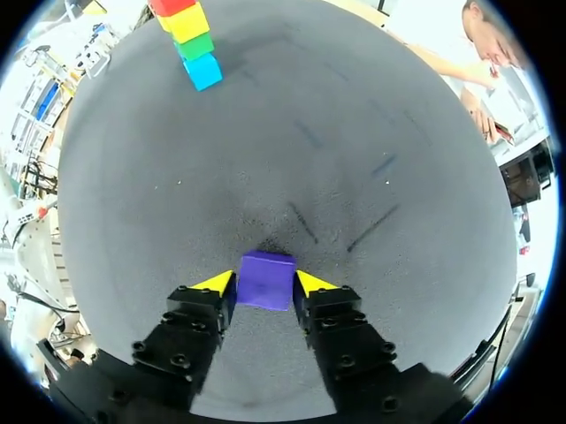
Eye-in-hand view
**Do you think point (x=319, y=307) or point (x=197, y=160) is closer to the camera?**
Point (x=319, y=307) is nearer.

**How do point (x=206, y=238) and point (x=179, y=127) compare, which is closer to the camera?**
Point (x=206, y=238) is closer to the camera.

**Estimate the distance between the camera and point (x=256, y=262).**
90 millimetres from the camera.

**Measure the straight-line distance from point (x=306, y=216) to point (x=197, y=160).**
Best guess: 99 millimetres.

**how far away is point (x=306, y=216) from the camera in this shot**
131 millimetres or so.

**Point (x=136, y=208) is how far from the camera?**
144 millimetres.

